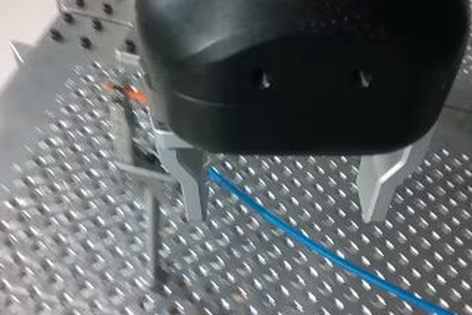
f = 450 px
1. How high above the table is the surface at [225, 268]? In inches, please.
0.0
